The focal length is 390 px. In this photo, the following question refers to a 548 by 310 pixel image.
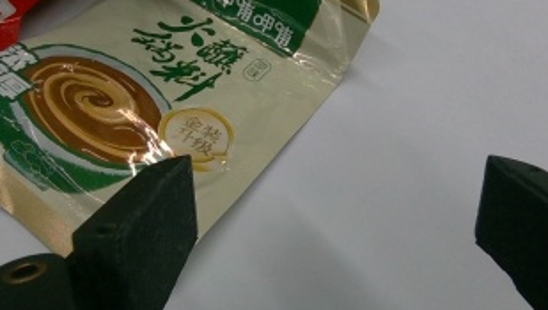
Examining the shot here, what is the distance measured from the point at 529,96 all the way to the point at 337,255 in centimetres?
15.6

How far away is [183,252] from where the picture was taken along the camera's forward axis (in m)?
0.089

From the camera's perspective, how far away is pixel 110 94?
0.154 meters

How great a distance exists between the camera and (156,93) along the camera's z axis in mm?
160

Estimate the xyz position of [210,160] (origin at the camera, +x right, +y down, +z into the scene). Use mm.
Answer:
(-25, 2, 153)

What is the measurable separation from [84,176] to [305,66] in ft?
0.369

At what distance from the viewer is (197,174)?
0.488 feet

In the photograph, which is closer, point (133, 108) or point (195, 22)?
point (133, 108)

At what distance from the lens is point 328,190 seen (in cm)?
16.0

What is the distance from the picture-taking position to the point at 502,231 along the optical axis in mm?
85

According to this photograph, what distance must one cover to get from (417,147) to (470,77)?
0.069 m

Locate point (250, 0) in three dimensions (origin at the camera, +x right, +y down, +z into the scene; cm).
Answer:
(-1.2, -8.1, 20.4)

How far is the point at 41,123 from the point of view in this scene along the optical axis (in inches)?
5.70

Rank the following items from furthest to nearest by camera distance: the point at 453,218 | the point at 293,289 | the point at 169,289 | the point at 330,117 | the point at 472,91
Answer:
the point at 472,91 → the point at 330,117 → the point at 453,218 → the point at 293,289 → the point at 169,289

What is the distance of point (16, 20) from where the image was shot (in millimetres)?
175

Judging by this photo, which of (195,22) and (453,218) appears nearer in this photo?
(453,218)

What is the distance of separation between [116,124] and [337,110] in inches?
3.83

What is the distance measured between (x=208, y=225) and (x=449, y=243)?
0.319 ft

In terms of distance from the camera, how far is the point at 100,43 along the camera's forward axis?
0.548ft

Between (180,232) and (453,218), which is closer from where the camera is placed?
(180,232)

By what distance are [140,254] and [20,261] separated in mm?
18

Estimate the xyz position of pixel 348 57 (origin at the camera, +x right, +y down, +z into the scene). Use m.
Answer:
(0.038, -0.050, 0.194)

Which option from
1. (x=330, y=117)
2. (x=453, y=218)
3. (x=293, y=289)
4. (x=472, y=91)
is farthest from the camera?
(x=472, y=91)
